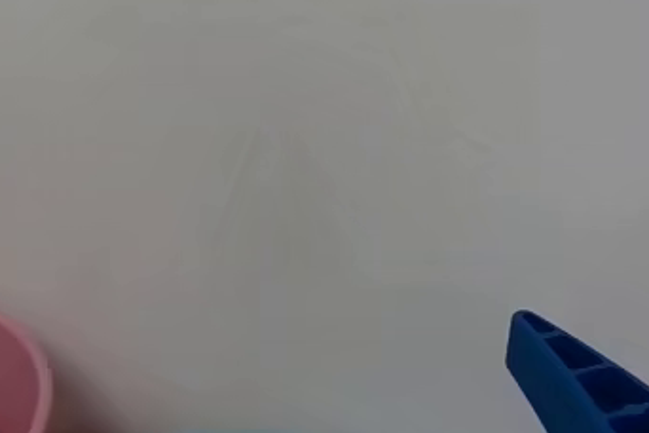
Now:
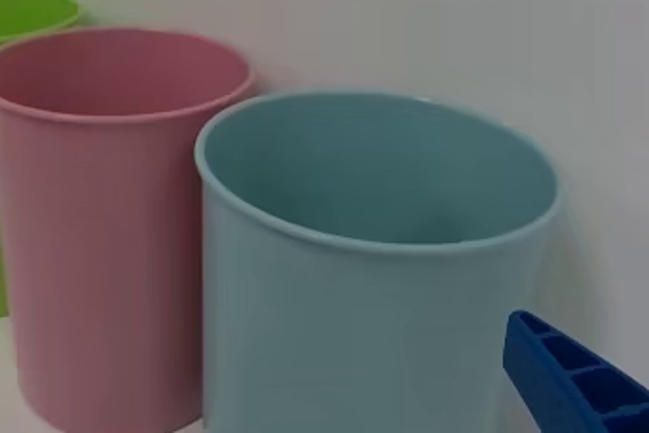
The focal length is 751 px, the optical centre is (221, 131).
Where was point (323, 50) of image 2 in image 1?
[161, 329]
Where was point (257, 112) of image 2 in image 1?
out of view
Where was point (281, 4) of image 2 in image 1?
[92, 256]
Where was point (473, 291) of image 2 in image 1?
out of view
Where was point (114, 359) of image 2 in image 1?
out of view
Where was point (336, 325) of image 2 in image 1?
out of view
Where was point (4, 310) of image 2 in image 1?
out of view
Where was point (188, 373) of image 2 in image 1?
out of view
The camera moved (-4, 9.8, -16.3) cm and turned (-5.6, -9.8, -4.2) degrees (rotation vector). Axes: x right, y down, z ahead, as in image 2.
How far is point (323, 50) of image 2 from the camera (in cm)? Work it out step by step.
In image 1: (161, 329)
Lens distortion: small
Without the rotation = (161, 329) rotated by (5.6, 9.8, 4.2) degrees = (278, 252)
Disparity in y = 252 - 50 = 202 px
Pixels from centre = 252 - 131 = 121 px
Depth = (focal length * move down - pixels from centre * move ahead) / disparity = (751 * 9.8 - 121 * (-16.3)) / 202 = (7359.8 - (-1972.3)) / 202 = 9332.1 / 202 = 46.2 cm
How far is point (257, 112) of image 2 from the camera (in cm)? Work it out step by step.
In image 1: out of view, so can't triangulate
Depth by eye: about 39.4 cm
